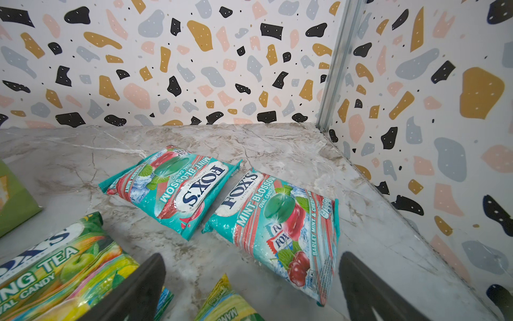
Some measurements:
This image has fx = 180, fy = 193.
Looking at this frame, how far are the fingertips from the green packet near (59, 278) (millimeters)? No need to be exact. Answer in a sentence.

The green packet near (59, 278) is located 175 millimeters from the end effector's fingertips.

